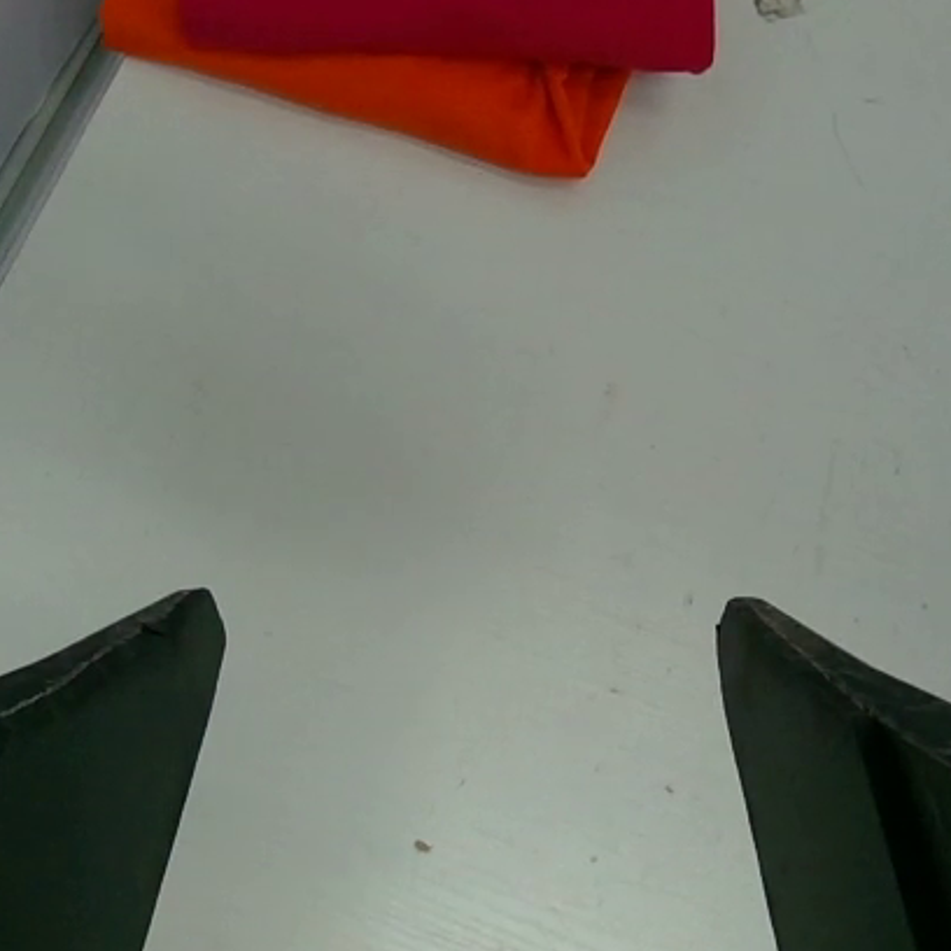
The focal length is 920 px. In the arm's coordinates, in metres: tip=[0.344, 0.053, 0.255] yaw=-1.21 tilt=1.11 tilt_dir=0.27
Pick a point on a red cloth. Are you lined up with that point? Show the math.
Red cloth: at (569, 3)
Spot straight below the gripper: (386, 675)
Gap right in the picture ≈ 0.065 m
Gap up in the picture ≈ 0.274 m
Picture right, in the arm's axes = (cos(yaw), sin(yaw)) = (cos(-1.21), sin(-1.21)) = (0.353, -0.936)
Picture up, in the arm's axes = (-sin(yaw), cos(yaw)) = (0.936, 0.353)
Move = gap right × picture right + gap up × picture up = 0.065 × (0.353, -0.936) + 0.274 × (0.936, 0.353) = (0.279, 0.036) m
Goal = tip + move = (0.344, 0.053) + (0.279, 0.036) = (0.623, 0.089) m
Distance to move = √(0.279² + 0.036²) = 0.281 m
Lined up (within 0.02 m)? 0.281 ≥ 0.02, so no
